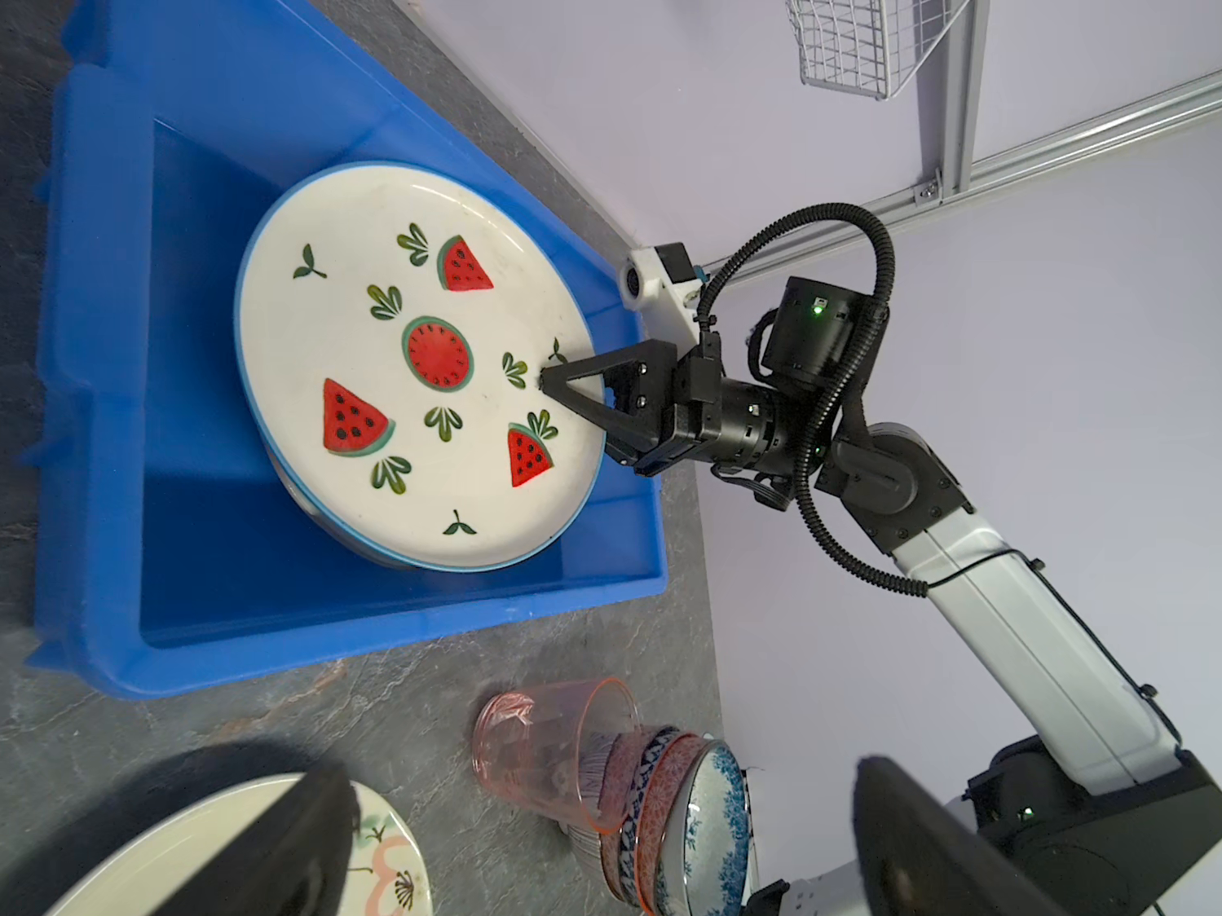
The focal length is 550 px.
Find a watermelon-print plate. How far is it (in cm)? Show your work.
Position in the image: (406, 310)
Edge pixels: (391, 165), (442, 569)
Size in the image = √((442 - 391)² + (569 - 165)²) = 407 px
True size ≈ 20.4 cm
Distance = focal length × true size / size in the image = 550 × 20.4 / 407 = 27.6 cm
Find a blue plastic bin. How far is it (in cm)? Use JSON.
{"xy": [265, 69], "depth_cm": 24.5}
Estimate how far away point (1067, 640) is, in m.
0.332
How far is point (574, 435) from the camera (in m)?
0.361
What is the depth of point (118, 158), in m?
0.159
